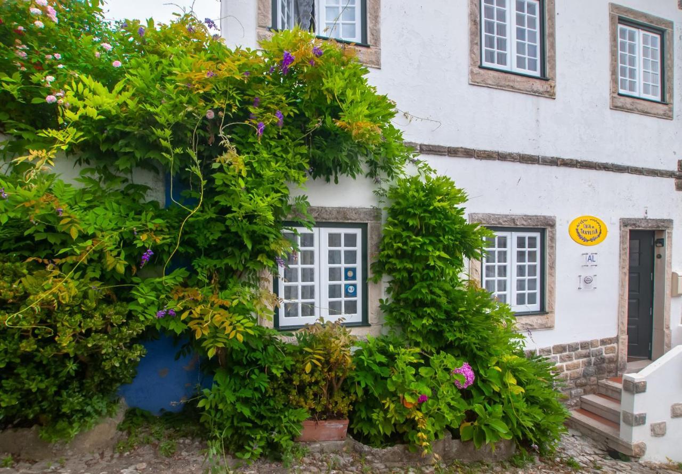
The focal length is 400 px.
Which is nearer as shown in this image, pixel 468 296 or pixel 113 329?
pixel 113 329

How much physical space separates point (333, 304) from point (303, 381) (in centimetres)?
107

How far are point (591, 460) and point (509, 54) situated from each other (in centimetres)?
521

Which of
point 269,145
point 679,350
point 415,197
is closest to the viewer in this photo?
point 269,145

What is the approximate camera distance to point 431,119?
502 centimetres

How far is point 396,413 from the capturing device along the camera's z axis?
3.73 m

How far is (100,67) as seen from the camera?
3.74m

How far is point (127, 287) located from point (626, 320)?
22.5ft

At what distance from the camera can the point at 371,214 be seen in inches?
181

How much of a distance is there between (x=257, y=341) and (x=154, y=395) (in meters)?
1.26

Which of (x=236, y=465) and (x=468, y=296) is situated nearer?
(x=236, y=465)

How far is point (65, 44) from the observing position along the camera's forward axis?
368 centimetres

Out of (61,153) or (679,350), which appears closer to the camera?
(61,153)

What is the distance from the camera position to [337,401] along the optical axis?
3795 millimetres

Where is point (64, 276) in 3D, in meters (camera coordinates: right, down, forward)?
(-2.08, 0.30, 3.03)

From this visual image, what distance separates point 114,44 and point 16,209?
6.62ft

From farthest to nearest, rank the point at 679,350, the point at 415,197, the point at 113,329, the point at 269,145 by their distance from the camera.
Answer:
1. the point at 679,350
2. the point at 415,197
3. the point at 269,145
4. the point at 113,329

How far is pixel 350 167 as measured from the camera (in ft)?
13.8

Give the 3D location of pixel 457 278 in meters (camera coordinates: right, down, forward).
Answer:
(1.31, 0.46, 4.52)

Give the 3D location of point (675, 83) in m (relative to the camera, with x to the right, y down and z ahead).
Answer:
(5.46, -2.50, 6.58)

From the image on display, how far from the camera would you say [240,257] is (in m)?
3.54

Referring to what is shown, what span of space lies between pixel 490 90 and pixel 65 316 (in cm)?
527

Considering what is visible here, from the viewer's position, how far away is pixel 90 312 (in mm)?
3029
